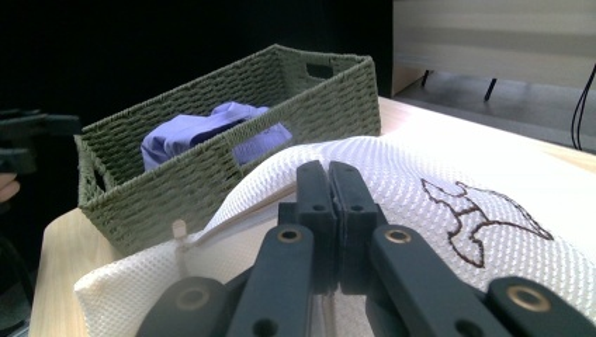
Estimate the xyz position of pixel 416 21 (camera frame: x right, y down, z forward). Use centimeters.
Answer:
(55.8, -68.5, 142.1)

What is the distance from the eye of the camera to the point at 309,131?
391mm

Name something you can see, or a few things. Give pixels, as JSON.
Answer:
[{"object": "mesh bag", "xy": [436, 230]}]

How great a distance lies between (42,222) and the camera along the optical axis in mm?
909

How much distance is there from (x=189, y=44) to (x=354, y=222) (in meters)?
0.980

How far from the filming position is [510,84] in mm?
1602

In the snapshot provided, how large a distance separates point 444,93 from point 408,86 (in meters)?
0.230

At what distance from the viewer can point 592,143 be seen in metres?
1.147

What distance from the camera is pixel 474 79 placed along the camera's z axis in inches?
68.53

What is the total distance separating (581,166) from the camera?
12.65 inches

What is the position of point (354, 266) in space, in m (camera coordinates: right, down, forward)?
(0.015, 0.025, 0.078)

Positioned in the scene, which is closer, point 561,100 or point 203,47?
point 203,47

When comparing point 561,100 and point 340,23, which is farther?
point 561,100

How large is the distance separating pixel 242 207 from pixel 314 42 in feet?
3.618

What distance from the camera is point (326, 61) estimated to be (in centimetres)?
48.0

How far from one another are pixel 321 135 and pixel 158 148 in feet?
0.763

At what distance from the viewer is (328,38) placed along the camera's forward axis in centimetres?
113.7

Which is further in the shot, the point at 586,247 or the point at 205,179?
the point at 205,179
